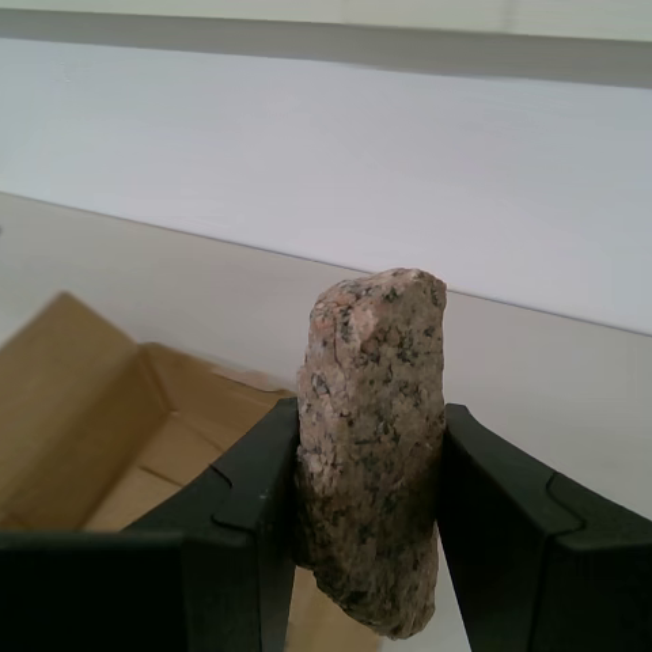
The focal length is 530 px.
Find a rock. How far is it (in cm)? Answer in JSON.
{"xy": [372, 370], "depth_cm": 7.9}
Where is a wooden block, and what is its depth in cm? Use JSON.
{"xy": [140, 489], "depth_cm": 47.0}
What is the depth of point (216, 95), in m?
0.544
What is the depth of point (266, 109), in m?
0.533
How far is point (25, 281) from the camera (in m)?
0.697
